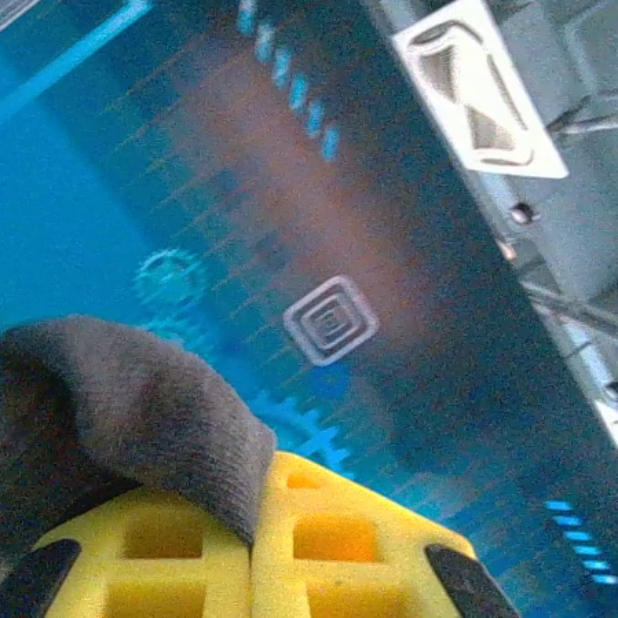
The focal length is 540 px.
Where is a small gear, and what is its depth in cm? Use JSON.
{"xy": [168, 278], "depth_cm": 61.1}
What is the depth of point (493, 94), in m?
2.350
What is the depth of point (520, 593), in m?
0.770
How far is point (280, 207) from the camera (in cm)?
60.2
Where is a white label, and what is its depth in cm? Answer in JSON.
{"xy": [478, 87], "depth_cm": 242.7}
